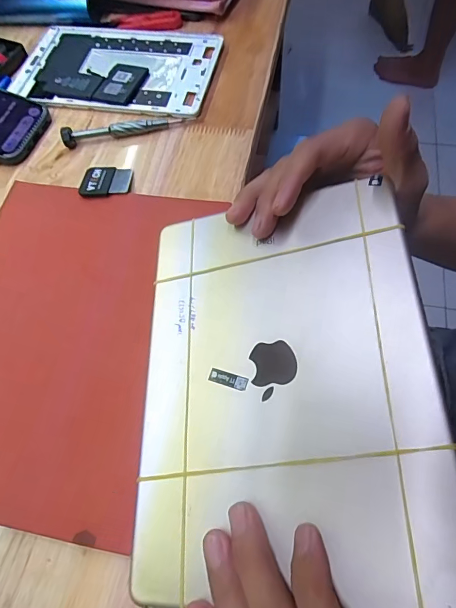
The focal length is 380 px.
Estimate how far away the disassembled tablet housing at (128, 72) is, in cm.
40.3
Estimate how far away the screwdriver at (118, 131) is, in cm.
36.0
